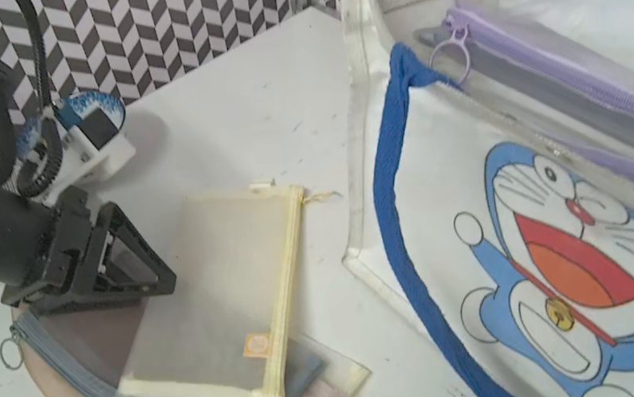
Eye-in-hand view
Prompt: how far apart the spot at (331, 138) and the spot at (161, 90)
In inches, please.
Response: 10.0 inches

Prompt: If you measured from the camera, would the spot at (377, 328) or the spot at (446, 139) be closer?
Response: The spot at (446, 139)

Prompt: Does the spot at (161, 90) fall at a range of less than 10 inches from the camera?
Response: No

Prompt: Out of the spot at (331, 138) and the spot at (626, 183), which one is the farther away?
Response: The spot at (331, 138)

Prompt: How far is the spot at (522, 133) from me, looking through this camera (inches)?
Response: 9.8 inches

Prompt: camera to the spot at (631, 211) distance pls
In inches, please.
Response: 9.1 inches

Prompt: Straight-line distance, the spot at (626, 183) to the spot at (522, 133) (inches)?
Response: 1.7 inches

